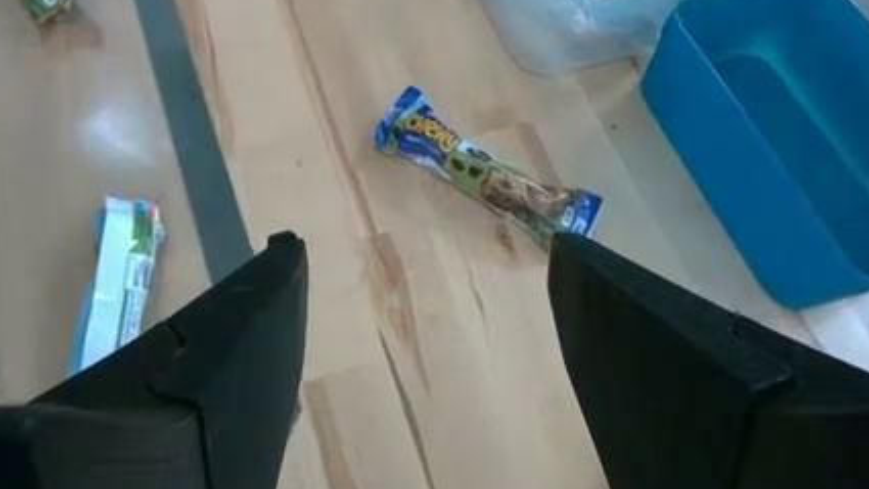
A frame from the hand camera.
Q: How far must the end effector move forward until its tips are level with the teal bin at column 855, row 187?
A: 11.4 inches
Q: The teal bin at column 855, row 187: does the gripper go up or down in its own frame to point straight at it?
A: down
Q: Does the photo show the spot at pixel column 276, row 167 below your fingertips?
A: no
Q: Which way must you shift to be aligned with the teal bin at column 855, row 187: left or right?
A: right
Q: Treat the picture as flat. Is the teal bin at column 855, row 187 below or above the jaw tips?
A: above
